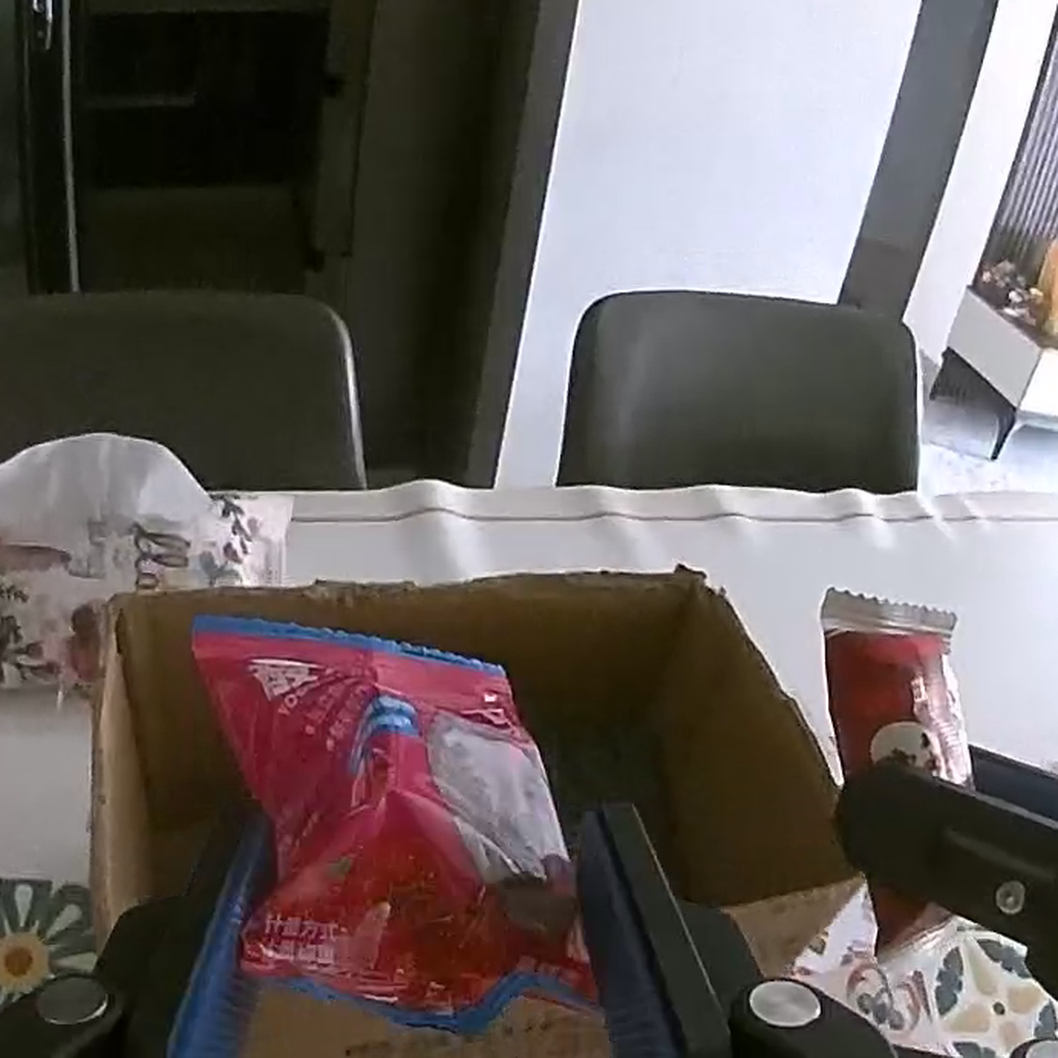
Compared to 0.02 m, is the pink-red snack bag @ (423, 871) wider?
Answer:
Yes
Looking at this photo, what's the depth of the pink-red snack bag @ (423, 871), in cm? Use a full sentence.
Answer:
The pink-red snack bag @ (423, 871) appears at a camera distance of 10.8 cm.
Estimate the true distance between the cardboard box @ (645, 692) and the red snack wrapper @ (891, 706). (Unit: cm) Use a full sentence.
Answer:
The direct distance between the cardboard box @ (645, 692) and the red snack wrapper @ (891, 706) works out to 26.2 cm.
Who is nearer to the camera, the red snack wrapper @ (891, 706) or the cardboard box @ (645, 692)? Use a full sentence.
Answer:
Between the red snack wrapper @ (891, 706) and the cardboard box @ (645, 692), the one more in the foreground is the red snack wrapper.
